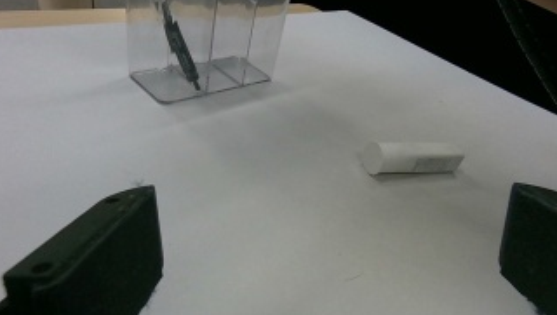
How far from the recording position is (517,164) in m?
0.369

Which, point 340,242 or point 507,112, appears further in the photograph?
point 507,112

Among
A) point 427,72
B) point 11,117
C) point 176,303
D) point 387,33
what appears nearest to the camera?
point 176,303

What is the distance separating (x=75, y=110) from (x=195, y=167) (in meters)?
0.105

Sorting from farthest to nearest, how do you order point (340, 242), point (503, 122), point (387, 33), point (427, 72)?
1. point (387, 33)
2. point (427, 72)
3. point (503, 122)
4. point (340, 242)

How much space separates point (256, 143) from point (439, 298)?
0.562 feet

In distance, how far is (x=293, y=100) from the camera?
374mm

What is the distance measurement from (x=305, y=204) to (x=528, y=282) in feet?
0.595

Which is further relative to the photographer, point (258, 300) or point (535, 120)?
point (535, 120)

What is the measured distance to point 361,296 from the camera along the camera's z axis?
0.206 metres

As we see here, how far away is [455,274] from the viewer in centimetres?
23.3

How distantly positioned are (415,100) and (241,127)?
0.231 meters

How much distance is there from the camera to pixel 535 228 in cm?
7.9

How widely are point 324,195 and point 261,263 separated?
0.078m

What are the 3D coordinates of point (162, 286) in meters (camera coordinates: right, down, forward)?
(-0.057, 0.064, 0.189)

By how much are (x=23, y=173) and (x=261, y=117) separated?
17.8 cm

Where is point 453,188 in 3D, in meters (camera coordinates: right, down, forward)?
(0.148, 0.026, 0.309)

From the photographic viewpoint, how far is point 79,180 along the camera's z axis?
0.773 ft

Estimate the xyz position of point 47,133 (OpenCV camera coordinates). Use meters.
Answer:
(-0.155, -0.016, 0.264)

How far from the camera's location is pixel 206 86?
13.23 inches

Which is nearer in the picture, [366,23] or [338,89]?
[338,89]

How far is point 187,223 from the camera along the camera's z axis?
0.737 feet

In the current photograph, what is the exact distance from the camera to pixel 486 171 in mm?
343
